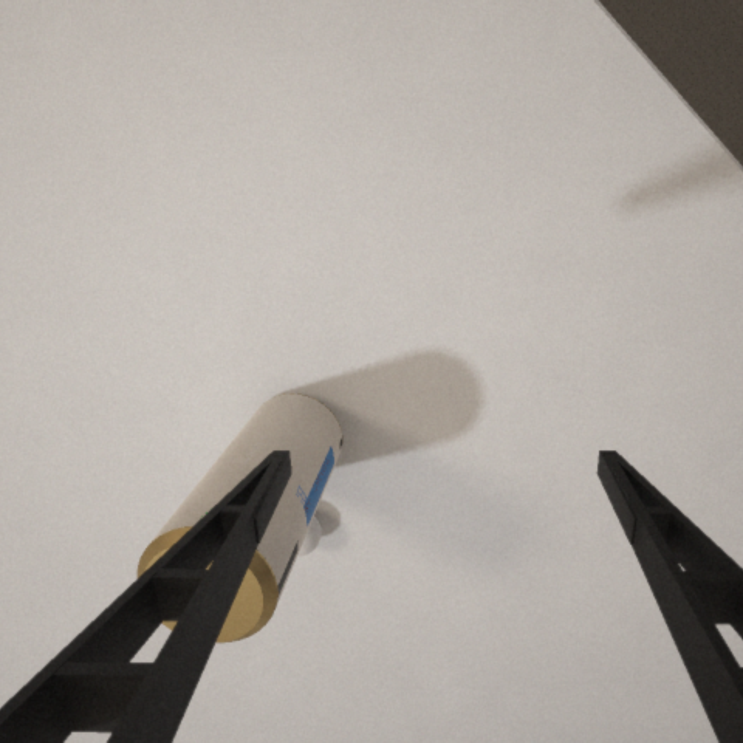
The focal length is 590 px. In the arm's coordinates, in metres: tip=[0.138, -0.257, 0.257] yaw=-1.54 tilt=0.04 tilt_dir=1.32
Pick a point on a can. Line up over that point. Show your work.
Can: pixel (293, 516)
Going straight down, the gripper lands at: (455, 289)
Error right in the image ≈ -0.065 m
Error up in the image ≈ -0.075 m
Image right, in the arm's axes = (cos(yaw), sin(yaw)) = (cos(-1.54), sin(-1.54)) = (0.031, -1.000)
Image up, in the arm's axes = (-sin(yaw), cos(yaw)) = (1.000, 0.031)
Move = error right × image right + error up × image up = -0.065 × (0.031, -1.000) + (-0.075) × (1.000, 0.031) = (-0.077, 0.063) m
New position = tip + move = (0.138, -0.257) + (-0.077, 0.063) = (0.061, -0.194) m
Distance to move = √((-0.077)² + 0.063²) = 0.099 m
Lined up already (within 0.02 m)? 0.099 ≥ 0.02, so no
